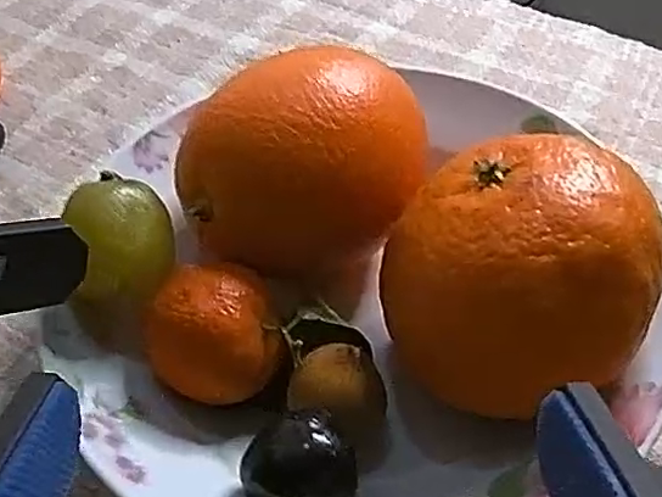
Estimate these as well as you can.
Given that the dark plum won't move, must the green fruit at pixel 123,233 go left or right to reach it?
Answer: right
In the wrist camera's frame, what's the left/right, up/down and forward/back translation from the dark plum at pixel 298,464 to the small mandarin at pixel 212,333? Report lengths in inches. Use signs: + is right and down and forward.
Answer: -0.8, -1.0, 0.9
Toward the small mandarin, does the green fruit at pixel 123,233 need to move up or down in the image?
Answer: down
Is a finger opening of 0.69 inches wide enough for the small mandarin? True or false?
Answer: False
